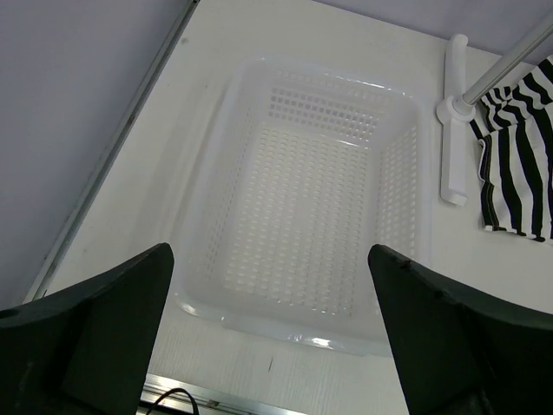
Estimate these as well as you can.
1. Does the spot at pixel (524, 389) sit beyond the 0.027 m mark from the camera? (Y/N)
Y.
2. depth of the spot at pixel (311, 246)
0.455 m.
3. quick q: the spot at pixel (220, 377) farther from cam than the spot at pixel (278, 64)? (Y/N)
N.
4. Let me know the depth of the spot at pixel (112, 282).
0.098 m.
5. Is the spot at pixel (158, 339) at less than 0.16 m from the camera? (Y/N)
N.
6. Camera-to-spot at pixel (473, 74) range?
0.641 m.
